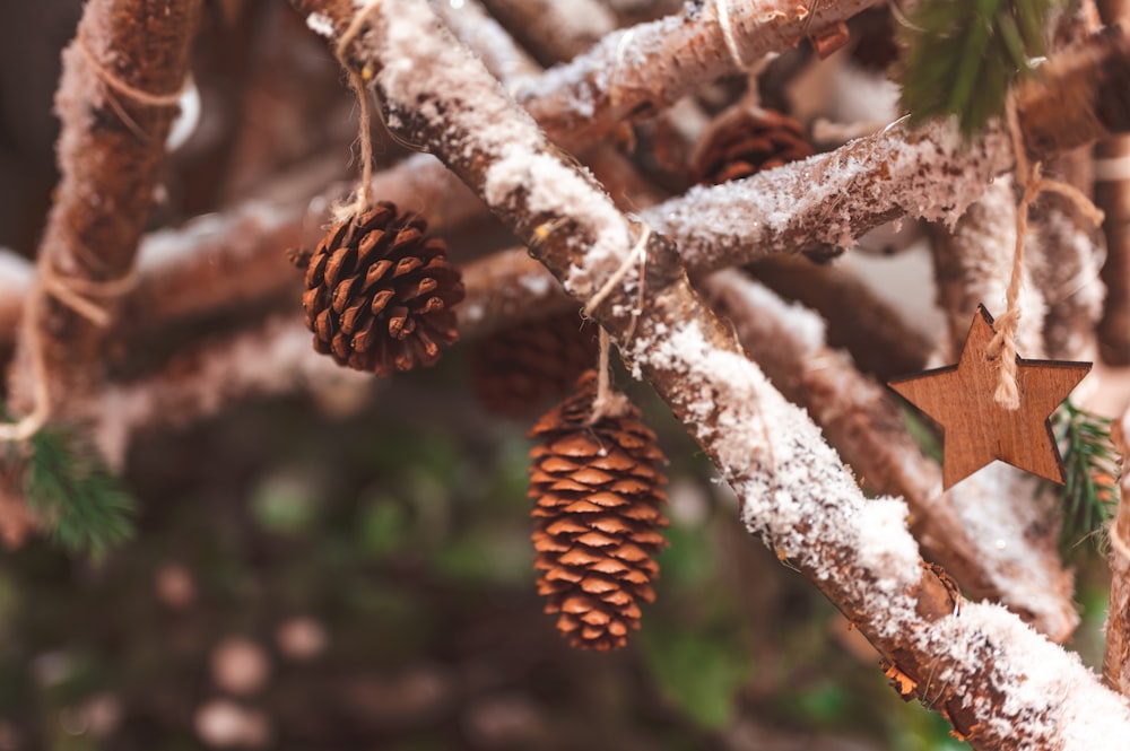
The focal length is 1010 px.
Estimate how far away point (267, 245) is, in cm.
39.3
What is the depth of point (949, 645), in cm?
24.5
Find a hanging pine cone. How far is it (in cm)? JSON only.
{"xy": [594, 517], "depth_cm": 27.2}
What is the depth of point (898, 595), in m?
0.246
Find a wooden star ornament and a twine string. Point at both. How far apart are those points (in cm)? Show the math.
Wooden star ornament: at (988, 417), depth ≈ 25.4 cm
Twine string: at (1017, 276), depth ≈ 24.5 cm
Offset across the image ≈ 3.5 cm
Depth offset = 25.4 - 24.5 = 0.9 cm
Distance = √(offset across the image² + depth offset²) = √(3.5² + 0.9²) = 3.6 cm
